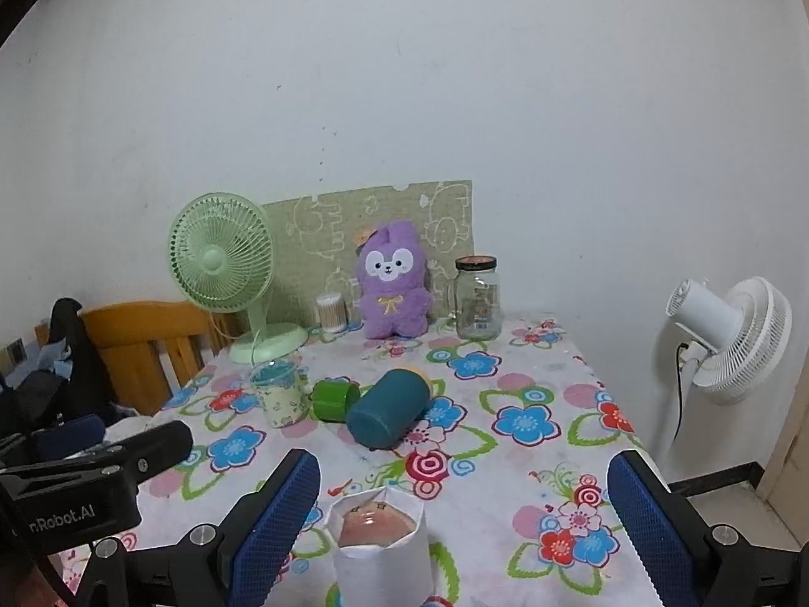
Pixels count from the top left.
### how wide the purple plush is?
0.125 m.

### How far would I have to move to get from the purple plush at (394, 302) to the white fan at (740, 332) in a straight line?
0.686 m.

